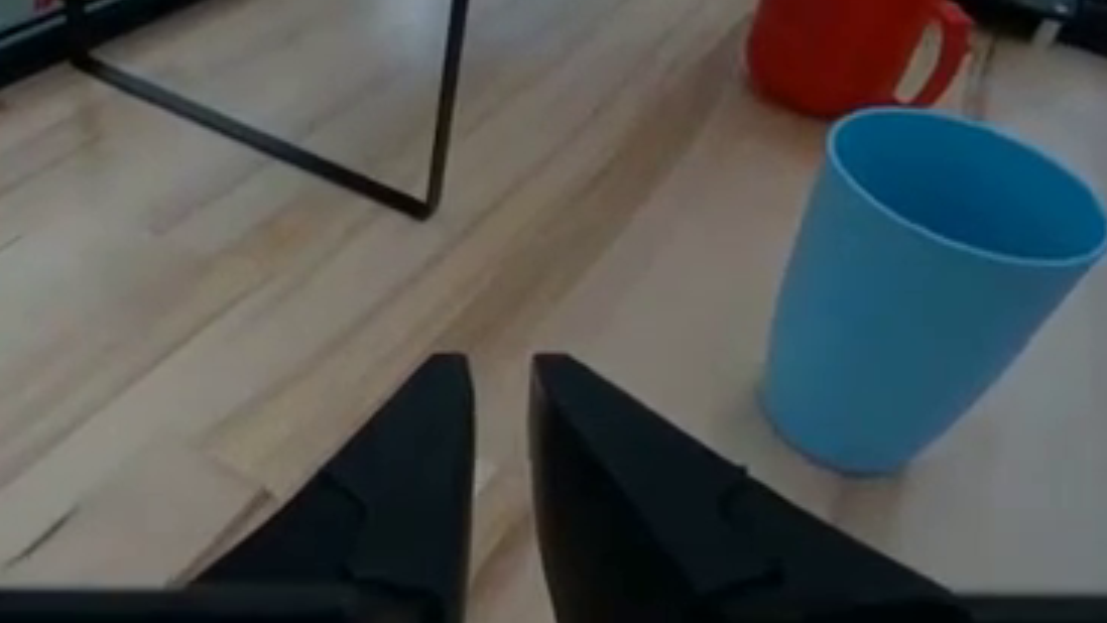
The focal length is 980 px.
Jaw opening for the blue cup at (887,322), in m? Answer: 0.070 meters
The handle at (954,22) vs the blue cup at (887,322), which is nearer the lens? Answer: the blue cup
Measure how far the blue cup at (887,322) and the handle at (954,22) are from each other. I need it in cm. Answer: 24.3 centimeters
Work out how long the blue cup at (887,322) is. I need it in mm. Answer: 115 millimeters
